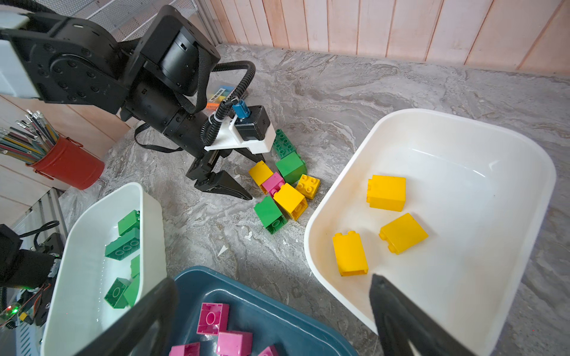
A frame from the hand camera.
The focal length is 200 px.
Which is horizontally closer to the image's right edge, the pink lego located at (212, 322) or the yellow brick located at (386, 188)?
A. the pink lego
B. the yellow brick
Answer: B
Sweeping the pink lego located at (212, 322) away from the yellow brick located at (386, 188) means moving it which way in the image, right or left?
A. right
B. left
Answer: B
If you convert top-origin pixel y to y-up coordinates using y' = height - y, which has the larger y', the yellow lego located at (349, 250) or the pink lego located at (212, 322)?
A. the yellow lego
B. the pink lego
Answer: A
